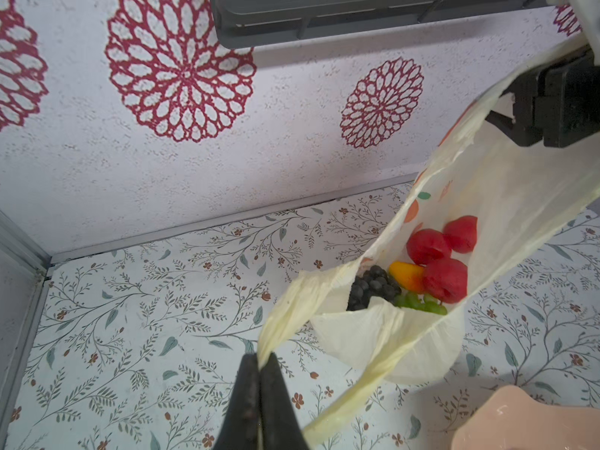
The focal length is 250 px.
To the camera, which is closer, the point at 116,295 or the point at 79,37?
the point at 79,37

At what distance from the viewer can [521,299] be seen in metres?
0.480

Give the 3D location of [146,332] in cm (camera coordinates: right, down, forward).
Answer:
(-25.0, 16.3, 37.7)

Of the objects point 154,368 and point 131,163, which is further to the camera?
point 131,163

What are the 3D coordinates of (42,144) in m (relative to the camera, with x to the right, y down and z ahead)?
(-0.371, -0.110, 0.310)

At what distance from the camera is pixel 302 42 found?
36.5 centimetres

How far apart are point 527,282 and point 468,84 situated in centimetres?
36.0

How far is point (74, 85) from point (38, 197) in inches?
8.15

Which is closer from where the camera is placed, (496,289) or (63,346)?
(63,346)

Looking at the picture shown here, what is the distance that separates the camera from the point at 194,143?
405 mm

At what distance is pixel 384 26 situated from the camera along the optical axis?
0.313m

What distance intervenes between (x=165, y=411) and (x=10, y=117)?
1.385 ft

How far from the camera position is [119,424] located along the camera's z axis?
307 mm

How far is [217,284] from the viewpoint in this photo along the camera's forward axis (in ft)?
1.431

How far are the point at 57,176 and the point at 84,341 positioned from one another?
25.2 centimetres

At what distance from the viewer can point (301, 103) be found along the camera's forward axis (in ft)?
1.425

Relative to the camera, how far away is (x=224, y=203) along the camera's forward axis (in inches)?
20.51
